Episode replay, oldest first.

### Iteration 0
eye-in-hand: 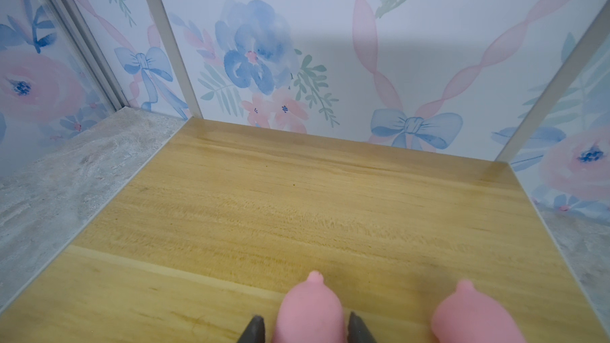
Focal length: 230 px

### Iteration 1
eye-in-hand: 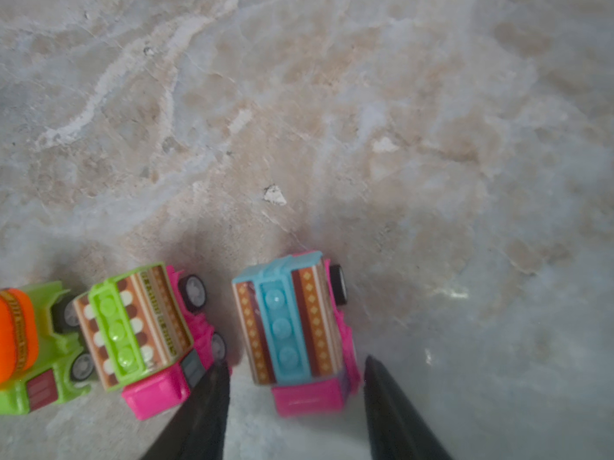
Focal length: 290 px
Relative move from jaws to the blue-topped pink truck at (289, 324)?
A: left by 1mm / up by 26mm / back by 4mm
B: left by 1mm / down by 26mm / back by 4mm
A: left by 1mm / up by 26mm / back by 4mm

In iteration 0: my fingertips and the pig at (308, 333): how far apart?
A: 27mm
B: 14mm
B: 14mm

